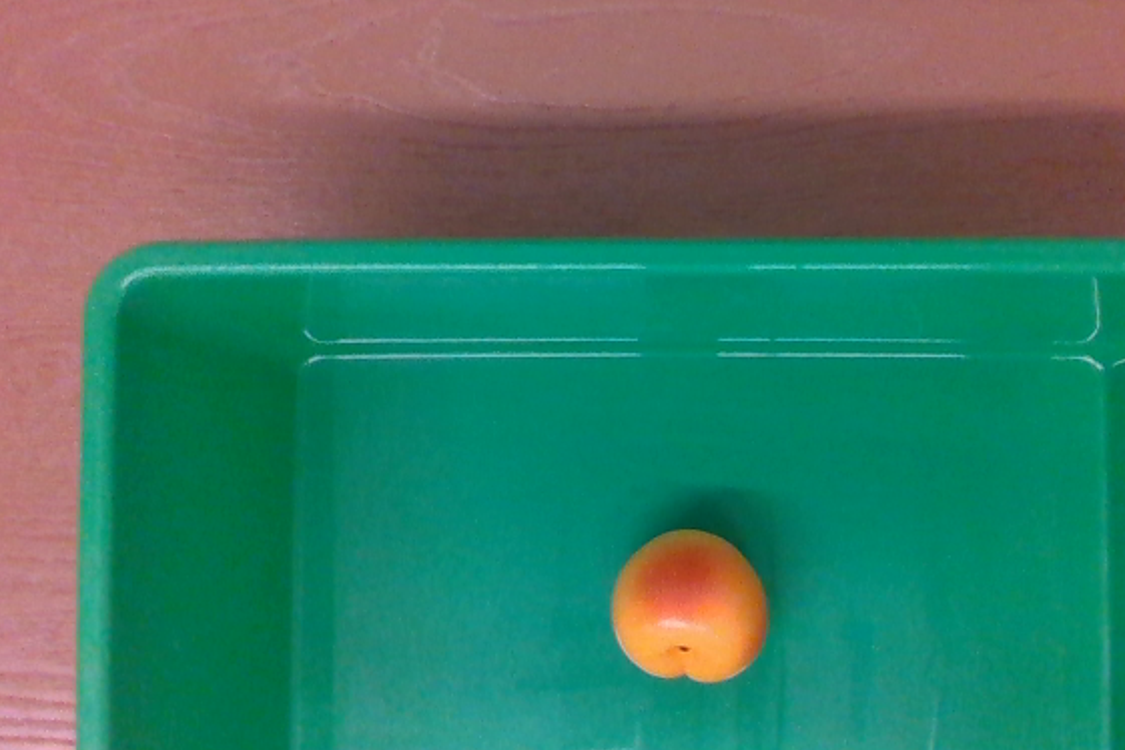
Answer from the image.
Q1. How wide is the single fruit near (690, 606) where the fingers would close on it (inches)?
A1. ~2.4 inches

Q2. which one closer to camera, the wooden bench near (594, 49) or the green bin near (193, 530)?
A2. the green bin

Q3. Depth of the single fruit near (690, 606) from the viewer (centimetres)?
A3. ~46.4 centimetres

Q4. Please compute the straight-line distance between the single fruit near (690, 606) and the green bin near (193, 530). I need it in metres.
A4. ~0.185 metres

